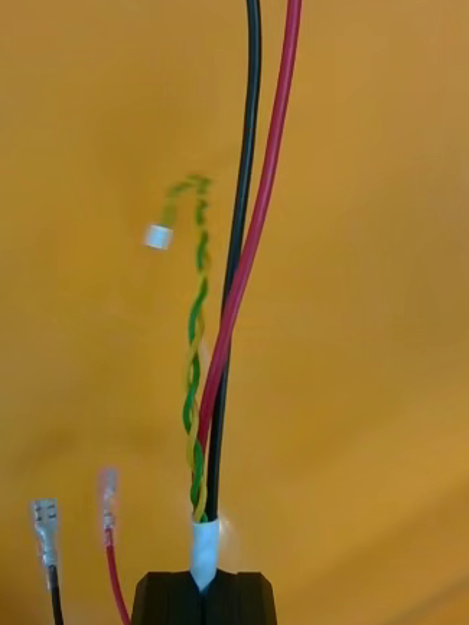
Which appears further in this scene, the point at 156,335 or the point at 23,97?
the point at 156,335

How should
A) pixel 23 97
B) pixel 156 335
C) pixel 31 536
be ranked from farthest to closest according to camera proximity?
1. pixel 31 536
2. pixel 156 335
3. pixel 23 97

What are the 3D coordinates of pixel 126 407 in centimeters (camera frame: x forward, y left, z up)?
(17.1, 3.3, -2.9)

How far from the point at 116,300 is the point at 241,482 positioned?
75 mm

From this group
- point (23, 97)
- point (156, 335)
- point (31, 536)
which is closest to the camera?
point (23, 97)

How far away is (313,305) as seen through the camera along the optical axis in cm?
16.5

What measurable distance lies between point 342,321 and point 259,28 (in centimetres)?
8.2

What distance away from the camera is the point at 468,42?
0.143 m

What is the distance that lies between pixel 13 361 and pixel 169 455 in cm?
5.6

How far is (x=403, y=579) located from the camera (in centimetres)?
21.4

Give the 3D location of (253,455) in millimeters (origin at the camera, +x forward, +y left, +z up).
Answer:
(183, -6, -46)

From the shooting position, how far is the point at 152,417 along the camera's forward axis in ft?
0.569

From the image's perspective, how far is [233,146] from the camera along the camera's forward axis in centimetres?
14.5

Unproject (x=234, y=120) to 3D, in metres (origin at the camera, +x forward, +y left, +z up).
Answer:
(0.143, 0.000, 0.048)

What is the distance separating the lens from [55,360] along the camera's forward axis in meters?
0.162

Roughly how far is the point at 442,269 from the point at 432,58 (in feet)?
0.185

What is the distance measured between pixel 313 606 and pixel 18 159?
0.611 feet

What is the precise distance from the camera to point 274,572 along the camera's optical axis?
0.205m

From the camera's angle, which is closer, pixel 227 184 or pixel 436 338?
pixel 227 184

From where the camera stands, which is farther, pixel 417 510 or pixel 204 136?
pixel 417 510

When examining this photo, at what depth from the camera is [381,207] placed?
156 mm

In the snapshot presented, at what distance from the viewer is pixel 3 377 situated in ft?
0.533

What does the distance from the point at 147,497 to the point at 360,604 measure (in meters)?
0.096
